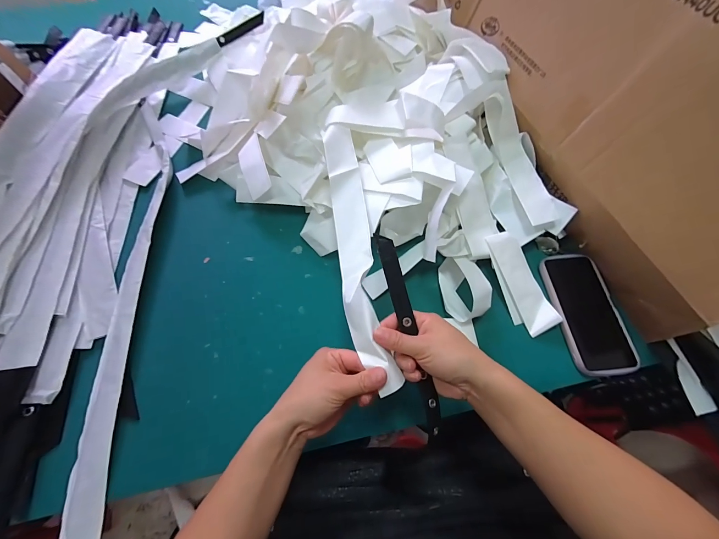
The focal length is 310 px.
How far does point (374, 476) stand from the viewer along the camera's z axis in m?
0.421

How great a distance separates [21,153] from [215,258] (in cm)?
34.9

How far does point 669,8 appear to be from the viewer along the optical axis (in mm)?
328

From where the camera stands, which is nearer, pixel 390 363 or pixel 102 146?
pixel 390 363

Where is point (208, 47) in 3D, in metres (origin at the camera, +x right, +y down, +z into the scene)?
(-0.302, -0.445, 0.611)

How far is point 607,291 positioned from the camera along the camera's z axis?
44.2 centimetres

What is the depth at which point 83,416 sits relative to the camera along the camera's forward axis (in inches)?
14.68

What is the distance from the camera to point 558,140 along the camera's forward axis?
1.454ft

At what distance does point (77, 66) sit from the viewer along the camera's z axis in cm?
59.1

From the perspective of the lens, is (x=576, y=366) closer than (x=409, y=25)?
Yes

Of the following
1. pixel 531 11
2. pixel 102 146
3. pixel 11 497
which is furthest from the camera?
pixel 102 146

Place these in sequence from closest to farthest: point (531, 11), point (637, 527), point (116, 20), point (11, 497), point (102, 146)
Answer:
point (637, 527), point (11, 497), point (531, 11), point (102, 146), point (116, 20)

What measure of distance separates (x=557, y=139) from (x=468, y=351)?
0.356 m

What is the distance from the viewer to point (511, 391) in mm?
278

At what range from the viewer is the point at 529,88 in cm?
47.5

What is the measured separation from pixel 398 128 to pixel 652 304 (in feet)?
1.356

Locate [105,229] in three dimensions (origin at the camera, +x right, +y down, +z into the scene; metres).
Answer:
(-0.398, -0.063, 0.479)

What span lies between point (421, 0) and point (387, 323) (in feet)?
2.192

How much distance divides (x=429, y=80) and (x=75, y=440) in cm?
70.0

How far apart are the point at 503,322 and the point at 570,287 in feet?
0.508

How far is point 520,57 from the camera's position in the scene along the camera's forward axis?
1.576 feet

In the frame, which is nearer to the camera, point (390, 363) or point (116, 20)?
point (390, 363)

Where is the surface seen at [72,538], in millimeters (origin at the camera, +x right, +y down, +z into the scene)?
(-305, 286, 324)
